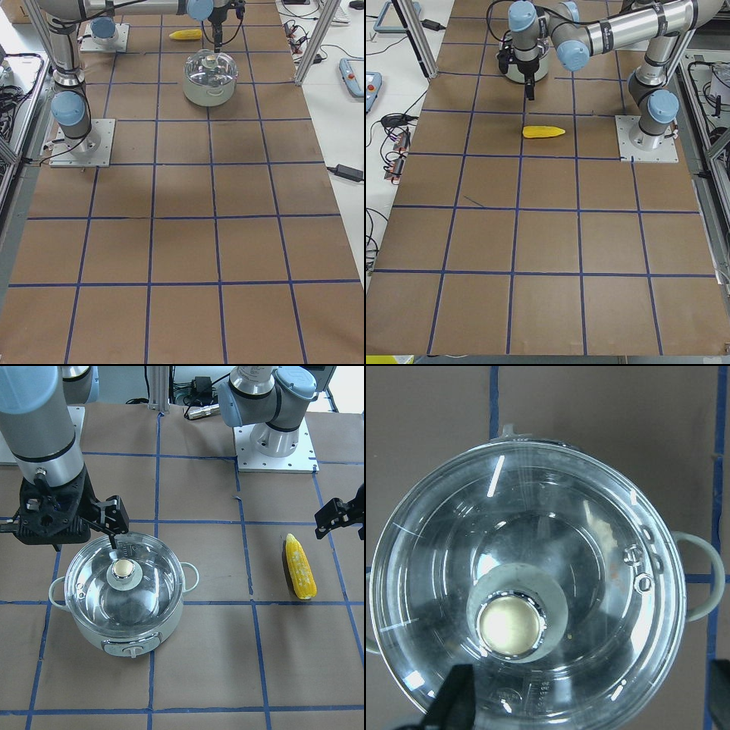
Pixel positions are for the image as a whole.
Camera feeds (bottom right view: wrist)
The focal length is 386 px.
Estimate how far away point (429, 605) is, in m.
0.334
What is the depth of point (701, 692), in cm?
42.7
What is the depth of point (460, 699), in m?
0.125
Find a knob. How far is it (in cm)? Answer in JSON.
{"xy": [510, 623], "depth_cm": 23.5}
